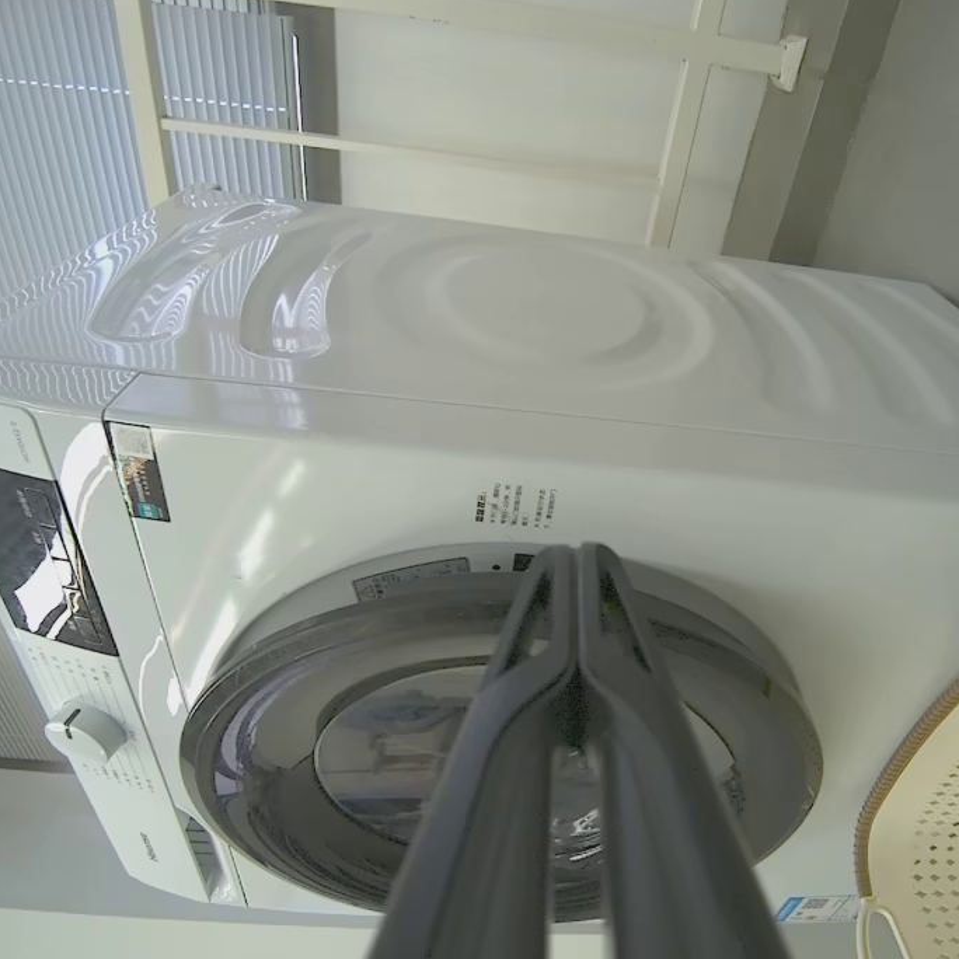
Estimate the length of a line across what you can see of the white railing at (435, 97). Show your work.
Actual size ≈ 87.1 cm
Edge pixels: (131, 97), (703, 97)
Apparent size = 703 - 131 = 572 px
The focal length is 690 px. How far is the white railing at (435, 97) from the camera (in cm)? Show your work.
Distance from the camera = focal length · actual size / apparent size = 690 · 87.1 / 572 = 105.1 cm
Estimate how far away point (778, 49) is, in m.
1.070
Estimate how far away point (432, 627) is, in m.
0.413
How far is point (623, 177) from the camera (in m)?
1.211
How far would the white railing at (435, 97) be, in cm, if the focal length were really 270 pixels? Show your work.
Distance from the camera = focal length · actual size / apparent size = 270 · 87.1 / 572 = 41.1 cm
